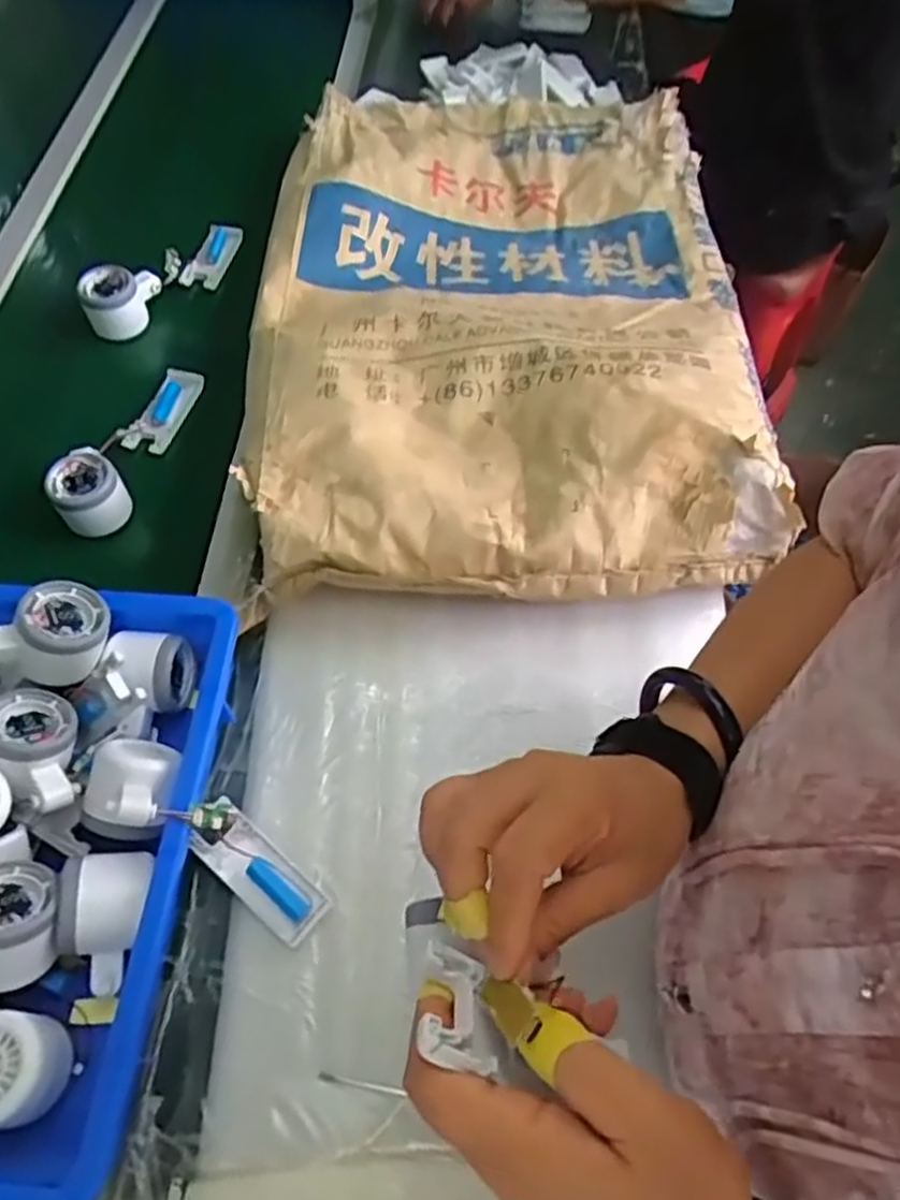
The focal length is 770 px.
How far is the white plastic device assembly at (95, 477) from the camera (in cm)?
72.6
